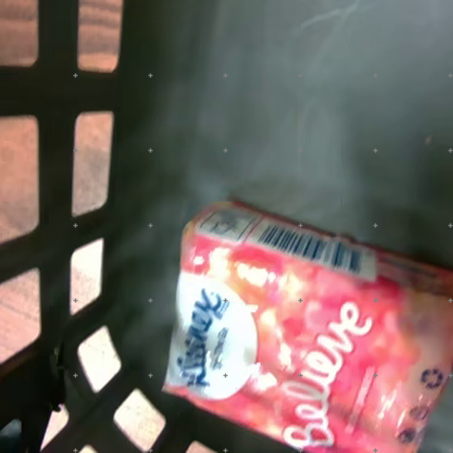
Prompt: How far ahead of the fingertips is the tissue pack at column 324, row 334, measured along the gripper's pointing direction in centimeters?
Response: 0.5 centimetres

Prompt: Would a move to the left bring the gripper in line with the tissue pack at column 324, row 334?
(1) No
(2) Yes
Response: (1)

